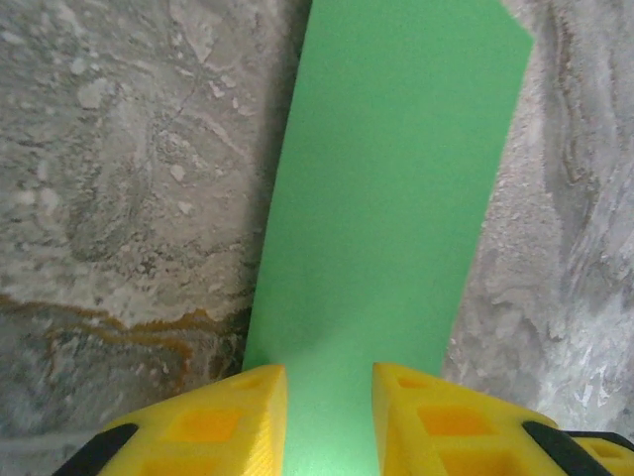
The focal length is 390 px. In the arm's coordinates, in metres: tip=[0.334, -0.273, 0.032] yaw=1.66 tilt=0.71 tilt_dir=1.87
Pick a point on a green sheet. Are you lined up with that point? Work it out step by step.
Green sheet: pixel (408, 86)
Spot straight below the gripper: (299, 363)
Offset right in the picture ≈ 0.037 m
Offset up in the picture ≈ 0.068 m
Picture right, in the arm's axes = (cos(yaw), sin(yaw)) = (cos(1.66), sin(1.66)) = (-0.089, 0.996)
Picture up, in the arm's axes = (-sin(yaw), cos(yaw)) = (-0.996, -0.089)
Move = offset right * picture right + offset up * picture up = 0.037 * (-0.089, 0.996) + 0.068 * (-0.996, -0.089) = (-0.071, 0.031) m
Target = tip + move = (0.334, -0.273) + (-0.071, 0.031) = (0.263, -0.242) m
Length of the move = sqrt((-0.071)^2 + 0.031^2) = 0.077 m
Lined up (within 0.02 m)? 0.077 >= 0.02, so no
